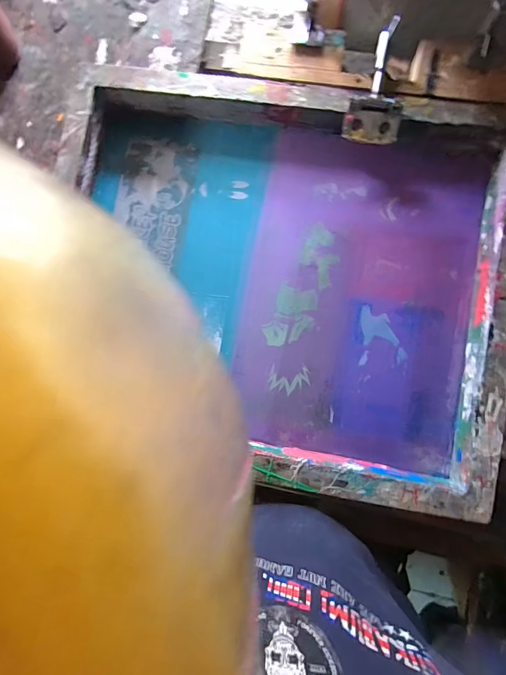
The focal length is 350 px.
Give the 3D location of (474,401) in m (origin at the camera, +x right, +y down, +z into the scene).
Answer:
(0.241, 0.069, 0.379)

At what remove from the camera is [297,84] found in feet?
1.354

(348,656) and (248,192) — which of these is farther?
(248,192)

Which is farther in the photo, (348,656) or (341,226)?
(341,226)

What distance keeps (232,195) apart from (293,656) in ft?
1.461

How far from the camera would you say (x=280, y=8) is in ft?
2.137

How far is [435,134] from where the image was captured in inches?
15.83

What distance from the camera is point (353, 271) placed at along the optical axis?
0.432 m

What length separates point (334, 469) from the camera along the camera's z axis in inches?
14.98

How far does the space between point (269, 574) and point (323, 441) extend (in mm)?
175

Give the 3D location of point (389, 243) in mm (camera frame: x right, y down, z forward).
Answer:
(168, -115, 430)

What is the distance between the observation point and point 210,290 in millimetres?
442

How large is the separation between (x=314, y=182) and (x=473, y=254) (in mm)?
212

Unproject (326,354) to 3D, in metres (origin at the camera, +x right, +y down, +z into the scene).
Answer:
(0.090, 0.020, 0.426)

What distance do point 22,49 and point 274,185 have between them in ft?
1.309

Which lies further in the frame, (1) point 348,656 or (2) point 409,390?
(2) point 409,390

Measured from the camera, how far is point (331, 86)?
0.408 m

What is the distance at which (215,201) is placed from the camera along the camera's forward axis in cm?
45.1

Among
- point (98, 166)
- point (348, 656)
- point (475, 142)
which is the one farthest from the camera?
point (98, 166)

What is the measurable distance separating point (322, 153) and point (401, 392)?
30.5 cm

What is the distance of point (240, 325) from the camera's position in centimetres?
43.6

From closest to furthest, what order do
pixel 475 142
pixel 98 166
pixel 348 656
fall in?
pixel 348 656 → pixel 475 142 → pixel 98 166

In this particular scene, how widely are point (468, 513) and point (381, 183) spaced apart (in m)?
0.385
